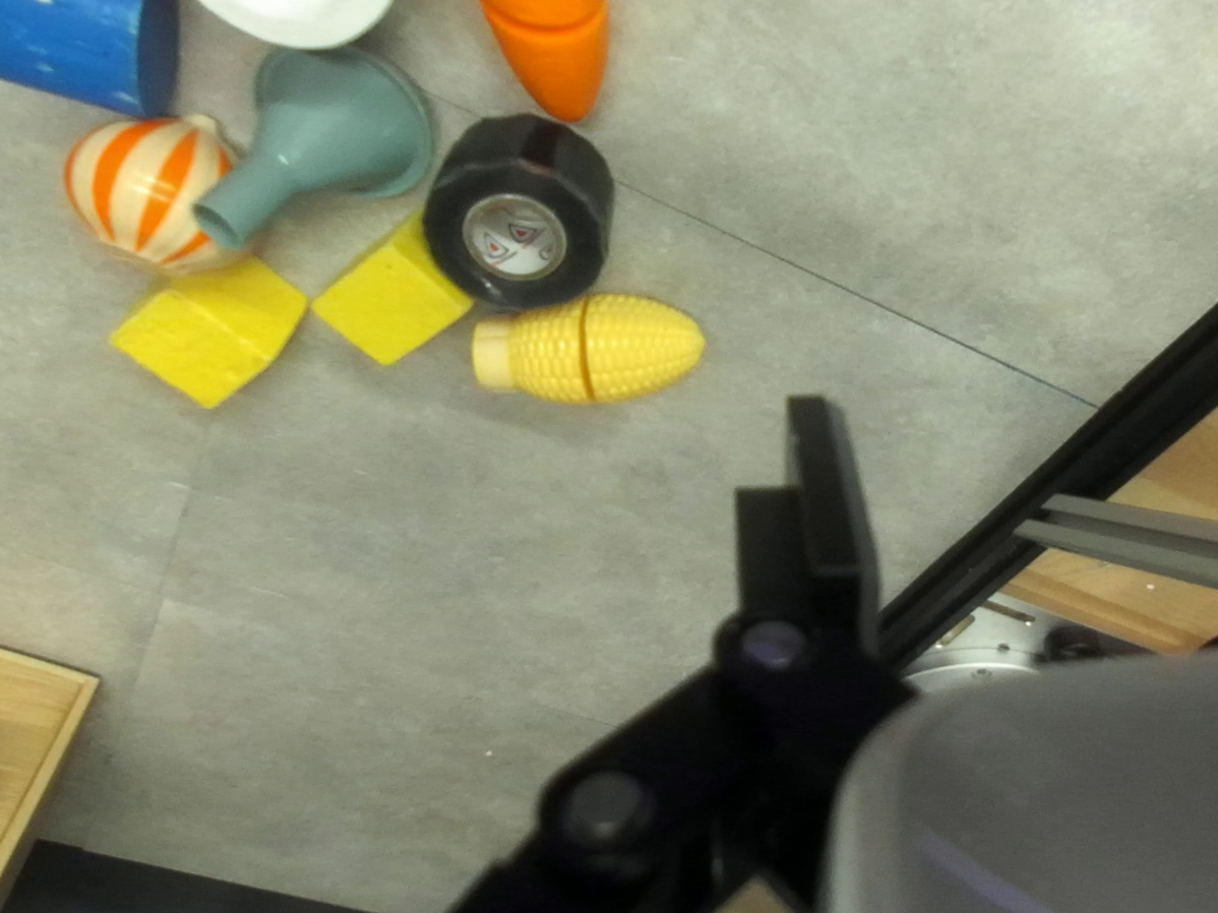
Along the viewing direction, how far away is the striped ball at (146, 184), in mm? 314 mm.
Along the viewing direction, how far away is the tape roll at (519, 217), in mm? 332 mm.
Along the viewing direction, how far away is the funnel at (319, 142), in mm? 323 mm.
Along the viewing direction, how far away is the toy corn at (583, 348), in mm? 367 mm.
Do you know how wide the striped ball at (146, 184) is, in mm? 37 mm.
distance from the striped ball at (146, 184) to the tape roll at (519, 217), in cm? 10.5 cm.
